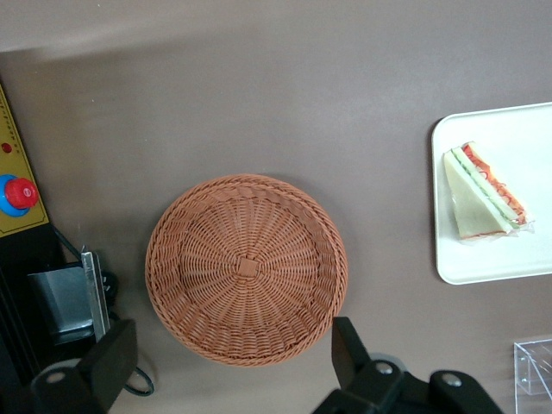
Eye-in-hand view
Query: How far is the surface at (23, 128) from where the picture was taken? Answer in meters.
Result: 0.499m.
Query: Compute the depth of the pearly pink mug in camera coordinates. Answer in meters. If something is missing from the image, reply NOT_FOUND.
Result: NOT_FOUND
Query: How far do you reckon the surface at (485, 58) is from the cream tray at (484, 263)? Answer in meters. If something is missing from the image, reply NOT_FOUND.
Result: ~0.311m
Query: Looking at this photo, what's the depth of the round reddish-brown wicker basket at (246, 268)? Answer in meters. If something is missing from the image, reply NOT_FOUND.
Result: 0.527m, roughly.
